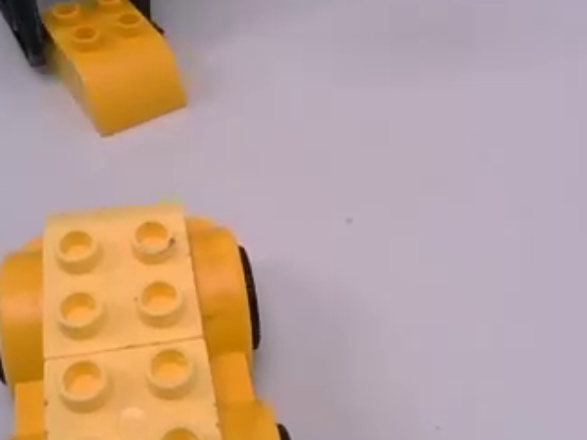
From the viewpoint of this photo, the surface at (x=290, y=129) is 24.0 centimeters away.
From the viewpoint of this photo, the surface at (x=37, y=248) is 16.0 centimeters away.
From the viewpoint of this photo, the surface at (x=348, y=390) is 18.0 centimeters away.
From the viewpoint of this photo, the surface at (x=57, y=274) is 14.7 centimeters away.
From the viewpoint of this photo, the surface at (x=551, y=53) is 28.0 centimeters away.
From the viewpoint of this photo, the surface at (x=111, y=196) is 21.5 centimeters away.
